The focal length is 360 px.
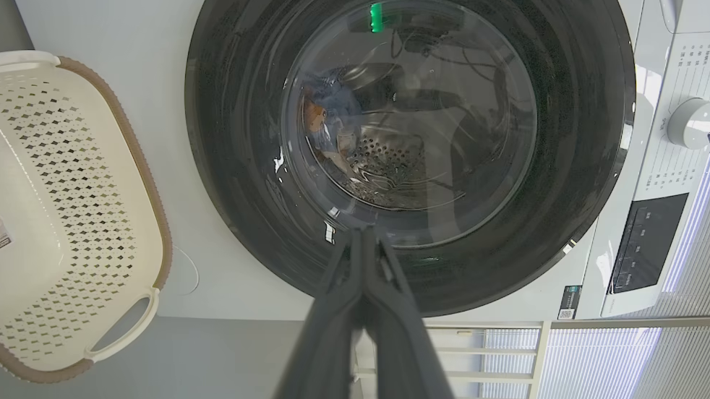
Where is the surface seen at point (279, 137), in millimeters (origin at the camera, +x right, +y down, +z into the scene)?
(-88, -72, 411)

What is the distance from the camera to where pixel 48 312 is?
1.341ft

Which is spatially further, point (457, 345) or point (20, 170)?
point (457, 345)

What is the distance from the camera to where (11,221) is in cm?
41.0

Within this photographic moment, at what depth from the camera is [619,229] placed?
0.40 meters

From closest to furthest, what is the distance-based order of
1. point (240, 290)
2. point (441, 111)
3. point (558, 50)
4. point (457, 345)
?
point (558, 50) < point (441, 111) < point (240, 290) < point (457, 345)

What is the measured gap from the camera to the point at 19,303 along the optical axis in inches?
16.18

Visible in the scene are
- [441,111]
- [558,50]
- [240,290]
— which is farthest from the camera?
[240,290]

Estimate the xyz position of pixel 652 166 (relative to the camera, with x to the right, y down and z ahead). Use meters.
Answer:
(0.321, -0.034, 0.355)

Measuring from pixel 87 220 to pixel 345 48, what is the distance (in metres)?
0.39

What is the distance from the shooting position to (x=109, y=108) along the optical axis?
0.39m

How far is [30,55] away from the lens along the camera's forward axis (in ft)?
0.98

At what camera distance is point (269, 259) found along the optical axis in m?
0.44

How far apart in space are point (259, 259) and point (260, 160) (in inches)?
4.87

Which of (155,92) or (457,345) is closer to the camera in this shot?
(155,92)

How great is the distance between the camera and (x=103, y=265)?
465 mm

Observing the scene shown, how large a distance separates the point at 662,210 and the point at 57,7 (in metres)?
0.73

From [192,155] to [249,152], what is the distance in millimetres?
66

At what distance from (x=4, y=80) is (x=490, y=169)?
50.5 cm

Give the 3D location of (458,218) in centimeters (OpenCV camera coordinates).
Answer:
(13.2, 2.5, 44.6)

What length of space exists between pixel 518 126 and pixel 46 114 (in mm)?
530

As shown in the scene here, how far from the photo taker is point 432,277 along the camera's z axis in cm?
44.0

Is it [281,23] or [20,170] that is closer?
[281,23]
